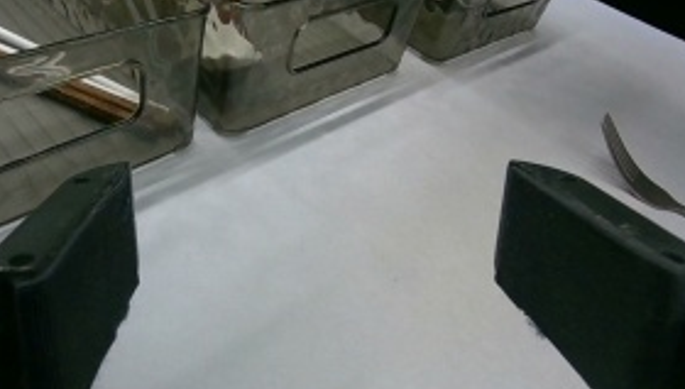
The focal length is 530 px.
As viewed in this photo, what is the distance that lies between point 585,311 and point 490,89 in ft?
1.022

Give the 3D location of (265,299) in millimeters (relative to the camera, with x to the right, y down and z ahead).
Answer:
(-31, 42, 211)

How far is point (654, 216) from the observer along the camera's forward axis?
317mm

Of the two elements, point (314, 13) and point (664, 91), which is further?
point (664, 91)

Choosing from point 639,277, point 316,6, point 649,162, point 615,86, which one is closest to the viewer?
point 639,277

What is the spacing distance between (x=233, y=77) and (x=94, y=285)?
186mm

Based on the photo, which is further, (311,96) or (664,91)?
(664,91)

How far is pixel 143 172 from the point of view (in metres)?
0.240

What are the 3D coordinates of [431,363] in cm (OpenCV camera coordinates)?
(3.3, 6.4, 21.3)

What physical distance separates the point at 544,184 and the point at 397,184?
0.189 metres

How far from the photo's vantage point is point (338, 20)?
380mm

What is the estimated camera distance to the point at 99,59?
182 millimetres

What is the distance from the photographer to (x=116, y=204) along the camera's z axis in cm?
8.4

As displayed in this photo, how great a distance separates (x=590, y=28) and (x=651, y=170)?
203mm

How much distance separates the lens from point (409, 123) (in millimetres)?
324

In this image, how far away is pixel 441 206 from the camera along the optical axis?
278 millimetres

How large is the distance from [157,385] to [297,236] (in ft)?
0.288

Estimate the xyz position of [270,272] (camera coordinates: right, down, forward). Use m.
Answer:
(-0.030, 0.032, 0.221)

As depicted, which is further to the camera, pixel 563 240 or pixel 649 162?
pixel 649 162

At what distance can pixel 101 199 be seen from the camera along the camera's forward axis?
0.079m

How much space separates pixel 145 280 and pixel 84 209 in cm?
13.6

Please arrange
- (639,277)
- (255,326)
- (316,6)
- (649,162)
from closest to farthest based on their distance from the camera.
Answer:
1. (639,277)
2. (255,326)
3. (316,6)
4. (649,162)

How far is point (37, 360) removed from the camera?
0.203 feet
